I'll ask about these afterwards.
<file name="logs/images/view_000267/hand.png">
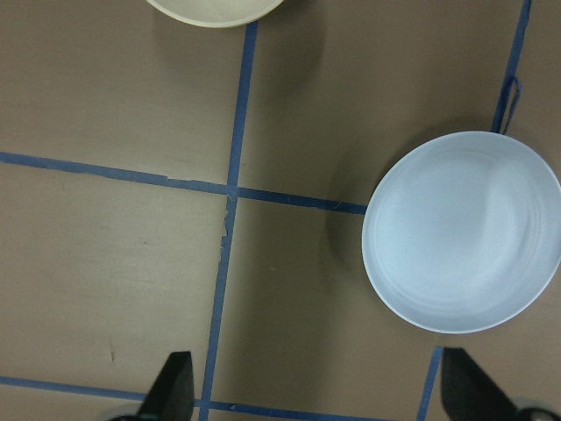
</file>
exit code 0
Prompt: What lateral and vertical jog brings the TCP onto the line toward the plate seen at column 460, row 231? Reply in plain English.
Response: Needs 0.167 m to the right and 0.008 m up to point at the plate seen at column 460, row 231.

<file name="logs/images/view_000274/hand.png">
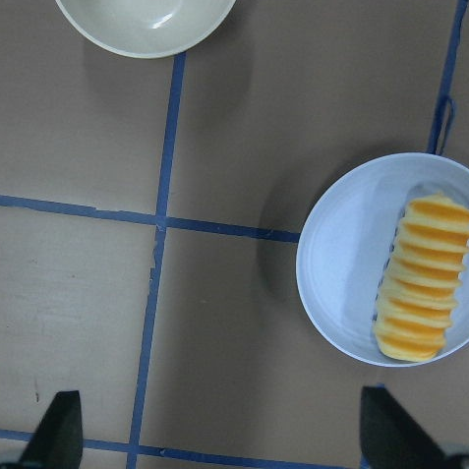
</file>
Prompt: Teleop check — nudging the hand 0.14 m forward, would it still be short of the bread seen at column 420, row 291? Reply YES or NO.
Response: YES

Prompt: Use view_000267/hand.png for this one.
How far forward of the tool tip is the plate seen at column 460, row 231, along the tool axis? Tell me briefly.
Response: Around 0.258 m forward.

